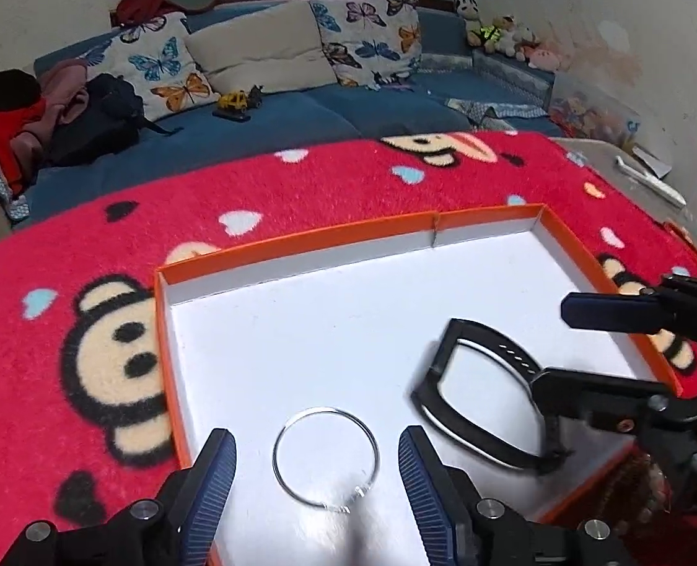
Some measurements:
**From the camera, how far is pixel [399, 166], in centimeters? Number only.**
35.3

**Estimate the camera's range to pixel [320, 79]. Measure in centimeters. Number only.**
149.2

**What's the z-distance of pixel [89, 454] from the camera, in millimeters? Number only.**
146

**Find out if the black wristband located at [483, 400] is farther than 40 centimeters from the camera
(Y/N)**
N

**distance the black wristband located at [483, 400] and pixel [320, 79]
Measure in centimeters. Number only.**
162.3

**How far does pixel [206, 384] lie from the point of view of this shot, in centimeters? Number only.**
17.9

